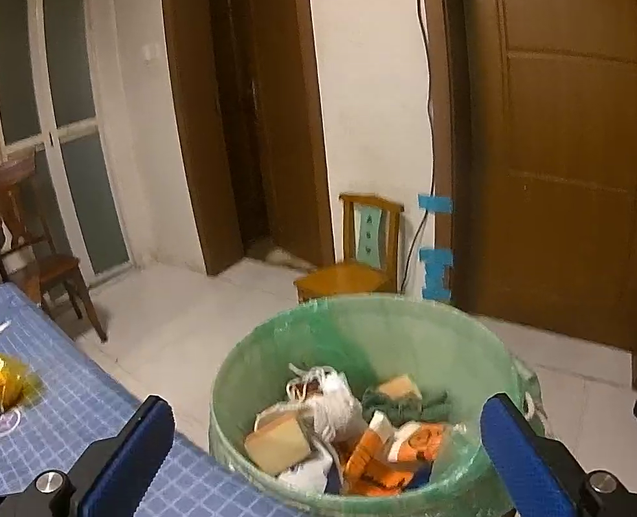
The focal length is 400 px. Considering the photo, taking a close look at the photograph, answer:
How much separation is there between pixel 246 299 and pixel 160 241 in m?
0.831

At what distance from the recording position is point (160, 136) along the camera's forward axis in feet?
6.177

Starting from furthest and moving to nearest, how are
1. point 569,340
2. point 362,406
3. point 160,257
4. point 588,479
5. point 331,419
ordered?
point 160,257, point 569,340, point 362,406, point 331,419, point 588,479

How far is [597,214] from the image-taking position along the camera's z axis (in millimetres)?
1048

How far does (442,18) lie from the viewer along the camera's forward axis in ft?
3.061

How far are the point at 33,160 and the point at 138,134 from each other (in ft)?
2.189

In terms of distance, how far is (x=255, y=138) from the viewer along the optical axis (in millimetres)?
2085

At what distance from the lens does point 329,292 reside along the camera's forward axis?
48.89 inches

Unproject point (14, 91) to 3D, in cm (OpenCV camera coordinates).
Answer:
(-158.3, -90.4, 148.5)

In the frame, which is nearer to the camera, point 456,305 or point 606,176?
point 606,176

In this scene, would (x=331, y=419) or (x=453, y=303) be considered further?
(x=453, y=303)

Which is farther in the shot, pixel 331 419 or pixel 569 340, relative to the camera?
pixel 569 340

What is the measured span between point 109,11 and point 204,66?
31.73 inches

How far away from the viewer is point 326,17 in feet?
3.737

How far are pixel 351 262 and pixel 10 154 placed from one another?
1.806m

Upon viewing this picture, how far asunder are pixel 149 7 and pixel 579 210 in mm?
2088

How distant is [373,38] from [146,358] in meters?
1.402

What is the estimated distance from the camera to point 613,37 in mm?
803

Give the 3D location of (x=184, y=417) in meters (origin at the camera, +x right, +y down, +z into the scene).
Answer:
(-0.422, 0.491, 1.122)

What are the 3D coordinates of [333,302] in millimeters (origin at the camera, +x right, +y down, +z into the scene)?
(15, 42, 379)

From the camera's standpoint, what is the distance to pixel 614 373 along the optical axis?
1.043 m

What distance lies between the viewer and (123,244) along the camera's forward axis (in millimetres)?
2222

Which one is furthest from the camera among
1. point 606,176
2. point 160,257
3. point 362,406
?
point 160,257
